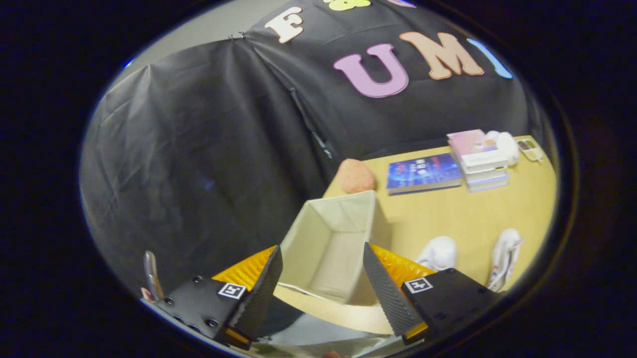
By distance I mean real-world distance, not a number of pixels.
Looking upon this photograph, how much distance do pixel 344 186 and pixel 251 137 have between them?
0.465 meters

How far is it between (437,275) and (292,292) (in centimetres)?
45.3

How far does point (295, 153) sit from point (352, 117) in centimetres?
37.0

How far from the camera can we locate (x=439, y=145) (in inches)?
24.79

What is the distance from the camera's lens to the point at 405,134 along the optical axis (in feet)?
2.363

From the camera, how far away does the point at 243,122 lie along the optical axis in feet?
2.028

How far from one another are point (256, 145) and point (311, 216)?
17.95 inches

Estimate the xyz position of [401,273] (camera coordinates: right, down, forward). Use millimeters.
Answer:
(52, 67, 84)

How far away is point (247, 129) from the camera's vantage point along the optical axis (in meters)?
0.632

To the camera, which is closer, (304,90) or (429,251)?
(429,251)

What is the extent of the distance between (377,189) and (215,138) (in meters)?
0.685

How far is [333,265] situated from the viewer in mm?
392

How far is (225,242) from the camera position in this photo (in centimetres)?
52.3

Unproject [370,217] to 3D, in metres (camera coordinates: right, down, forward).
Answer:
(0.090, 0.069, 0.290)

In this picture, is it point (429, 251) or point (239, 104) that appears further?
point (239, 104)

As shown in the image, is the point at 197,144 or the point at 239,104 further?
the point at 239,104

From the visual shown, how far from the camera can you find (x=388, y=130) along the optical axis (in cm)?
74.7

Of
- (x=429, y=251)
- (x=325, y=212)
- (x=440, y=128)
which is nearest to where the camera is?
(x=429, y=251)

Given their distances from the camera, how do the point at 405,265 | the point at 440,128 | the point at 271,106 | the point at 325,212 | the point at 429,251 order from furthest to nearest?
the point at 271,106, the point at 440,128, the point at 325,212, the point at 429,251, the point at 405,265

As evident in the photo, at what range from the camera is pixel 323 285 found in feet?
1.150

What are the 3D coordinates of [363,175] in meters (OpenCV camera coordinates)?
(0.147, -0.042, 0.576)

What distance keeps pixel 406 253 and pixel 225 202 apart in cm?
63.2

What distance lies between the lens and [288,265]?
32.9 centimetres
